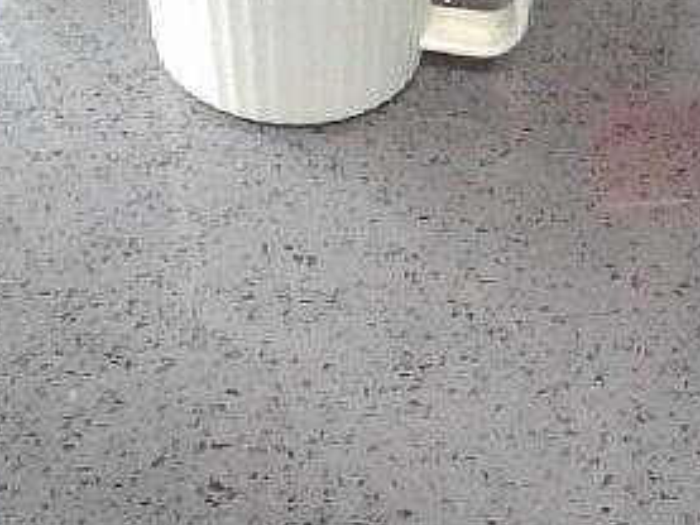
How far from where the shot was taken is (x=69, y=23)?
364mm

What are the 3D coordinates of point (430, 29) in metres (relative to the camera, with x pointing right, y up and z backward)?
(0.023, 0.064, -0.350)

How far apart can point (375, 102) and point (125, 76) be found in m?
0.068

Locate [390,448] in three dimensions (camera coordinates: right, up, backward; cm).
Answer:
(0.9, -4.0, -26.6)

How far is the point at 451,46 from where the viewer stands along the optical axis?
347mm

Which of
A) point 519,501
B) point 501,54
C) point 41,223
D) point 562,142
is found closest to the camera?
point 519,501

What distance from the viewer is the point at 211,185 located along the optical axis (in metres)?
0.323

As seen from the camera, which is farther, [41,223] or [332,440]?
[41,223]

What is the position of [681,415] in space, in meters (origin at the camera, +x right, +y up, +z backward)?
(0.074, -0.034, -0.273)

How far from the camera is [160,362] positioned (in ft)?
0.925

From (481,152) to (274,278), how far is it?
2.81 inches

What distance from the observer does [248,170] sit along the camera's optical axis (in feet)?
1.072

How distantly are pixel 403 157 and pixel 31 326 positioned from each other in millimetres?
104

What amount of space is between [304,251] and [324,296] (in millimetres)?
16

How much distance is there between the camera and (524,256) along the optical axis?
1.011 feet

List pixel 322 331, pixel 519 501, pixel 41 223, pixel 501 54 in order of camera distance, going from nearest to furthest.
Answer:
pixel 519 501, pixel 322 331, pixel 41 223, pixel 501 54

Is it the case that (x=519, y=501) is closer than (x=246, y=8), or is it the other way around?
(x=519, y=501)

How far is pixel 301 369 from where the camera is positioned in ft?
0.923

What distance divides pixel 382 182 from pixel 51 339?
92 mm

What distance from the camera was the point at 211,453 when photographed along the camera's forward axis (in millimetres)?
265

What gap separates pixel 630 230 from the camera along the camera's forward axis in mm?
316

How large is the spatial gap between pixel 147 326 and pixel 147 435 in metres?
0.031
